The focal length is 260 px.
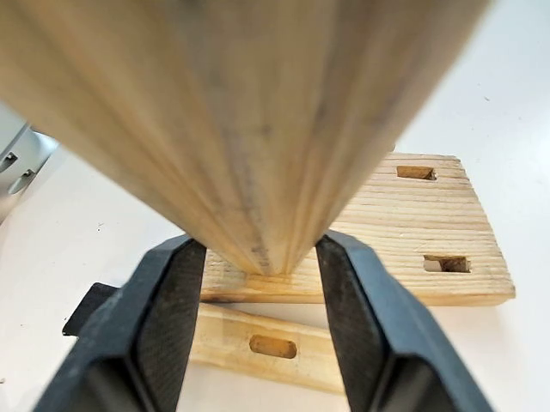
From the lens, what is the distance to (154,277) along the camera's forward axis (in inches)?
2.62

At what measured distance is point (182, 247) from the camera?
78 millimetres

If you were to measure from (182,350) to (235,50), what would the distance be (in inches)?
2.99

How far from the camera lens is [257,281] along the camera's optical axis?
14.4 centimetres

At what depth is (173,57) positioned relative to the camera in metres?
0.037

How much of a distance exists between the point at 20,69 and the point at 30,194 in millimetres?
261

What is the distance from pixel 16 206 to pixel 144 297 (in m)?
0.250

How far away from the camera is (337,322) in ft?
0.250

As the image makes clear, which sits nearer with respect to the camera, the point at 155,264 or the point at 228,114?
the point at 228,114

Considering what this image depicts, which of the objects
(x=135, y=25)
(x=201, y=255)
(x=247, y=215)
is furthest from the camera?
(x=201, y=255)

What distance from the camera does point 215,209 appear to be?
6.4 cm

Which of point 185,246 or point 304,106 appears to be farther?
point 185,246

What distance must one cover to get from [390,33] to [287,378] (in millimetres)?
144

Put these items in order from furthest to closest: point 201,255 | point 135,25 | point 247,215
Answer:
point 201,255 > point 247,215 > point 135,25

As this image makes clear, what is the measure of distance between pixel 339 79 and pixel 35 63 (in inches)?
1.75

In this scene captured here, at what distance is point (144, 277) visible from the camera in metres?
0.067

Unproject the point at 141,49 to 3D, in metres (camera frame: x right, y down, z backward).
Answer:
(-0.018, -0.024, -0.036)

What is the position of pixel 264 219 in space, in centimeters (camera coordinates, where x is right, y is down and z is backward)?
(-0.1, 0.0, -6.9)

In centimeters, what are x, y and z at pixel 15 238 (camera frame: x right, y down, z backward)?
(-20.5, 1.4, -20.9)

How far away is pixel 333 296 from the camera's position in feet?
0.259

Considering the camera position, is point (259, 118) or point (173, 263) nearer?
point (259, 118)

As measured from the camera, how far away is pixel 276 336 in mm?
141

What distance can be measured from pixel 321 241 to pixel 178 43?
68 millimetres
